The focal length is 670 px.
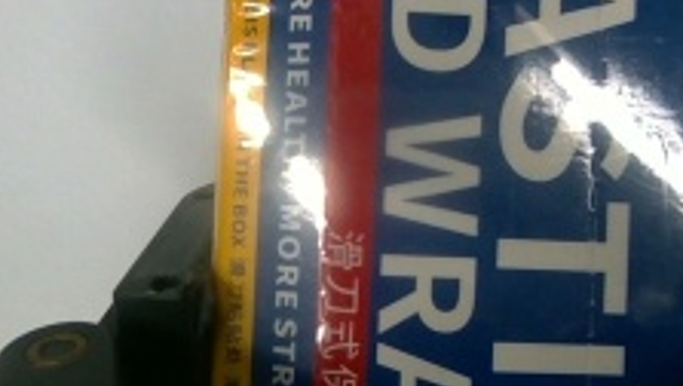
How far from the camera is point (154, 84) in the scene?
157 mm

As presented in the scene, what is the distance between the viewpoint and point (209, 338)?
0.065 meters

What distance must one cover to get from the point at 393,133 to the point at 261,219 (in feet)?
0.049

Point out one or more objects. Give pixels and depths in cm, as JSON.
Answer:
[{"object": "glossy wrap box", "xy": [506, 139], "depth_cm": 6.2}]

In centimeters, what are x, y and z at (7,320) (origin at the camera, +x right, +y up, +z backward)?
(-7.7, -2.9, -15.5)

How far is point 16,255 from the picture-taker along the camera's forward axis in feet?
0.510

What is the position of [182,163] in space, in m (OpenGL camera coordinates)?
(-0.037, 0.007, -0.155)

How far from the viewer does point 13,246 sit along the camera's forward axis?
156mm

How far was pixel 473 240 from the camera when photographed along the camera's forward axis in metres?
0.062

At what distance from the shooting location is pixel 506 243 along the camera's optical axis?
0.062 meters

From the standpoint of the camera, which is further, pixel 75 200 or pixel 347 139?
pixel 75 200

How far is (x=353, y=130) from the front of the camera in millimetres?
63

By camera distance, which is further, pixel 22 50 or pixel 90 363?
pixel 22 50

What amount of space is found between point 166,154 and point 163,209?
0.50 inches

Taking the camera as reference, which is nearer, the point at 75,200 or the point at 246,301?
the point at 246,301

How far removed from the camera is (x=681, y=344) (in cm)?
6.2
